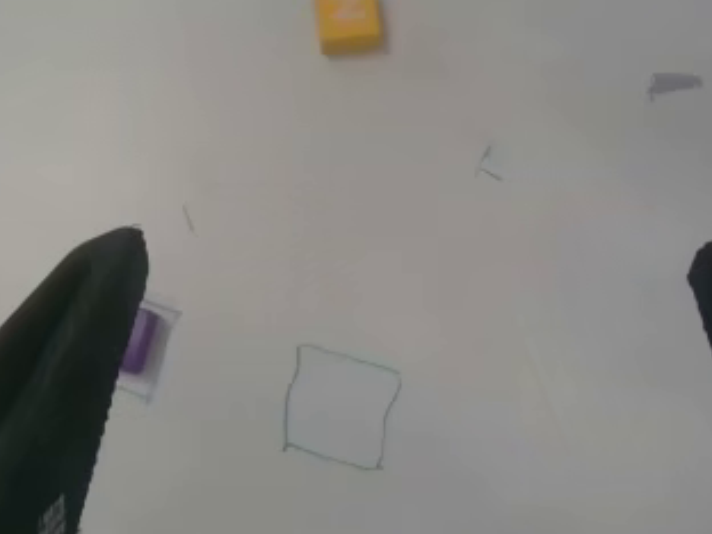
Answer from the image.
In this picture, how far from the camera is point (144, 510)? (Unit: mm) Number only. 332
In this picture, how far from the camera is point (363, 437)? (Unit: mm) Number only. 341
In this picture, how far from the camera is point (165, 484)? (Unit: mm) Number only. 335
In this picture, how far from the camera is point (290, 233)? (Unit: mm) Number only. 358
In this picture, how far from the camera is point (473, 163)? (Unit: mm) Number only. 367
